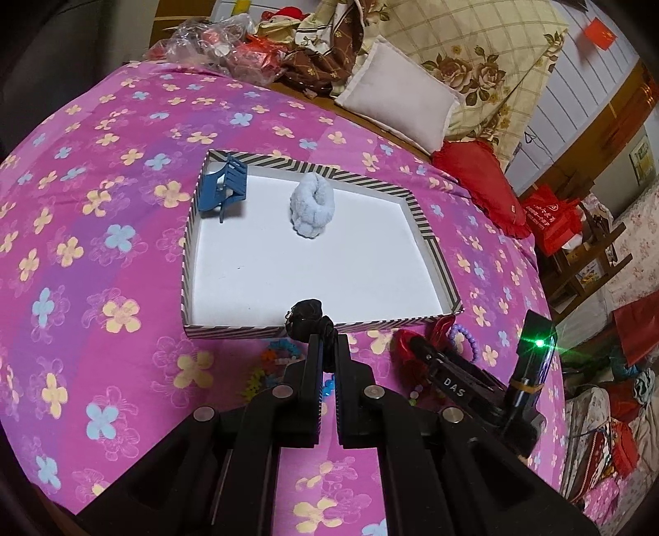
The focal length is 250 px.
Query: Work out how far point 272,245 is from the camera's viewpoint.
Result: about 10.9 in
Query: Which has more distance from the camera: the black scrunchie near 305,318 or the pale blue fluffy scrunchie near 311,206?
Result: the pale blue fluffy scrunchie
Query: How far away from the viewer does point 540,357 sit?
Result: about 5.5 in
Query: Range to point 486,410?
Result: about 5.8 in
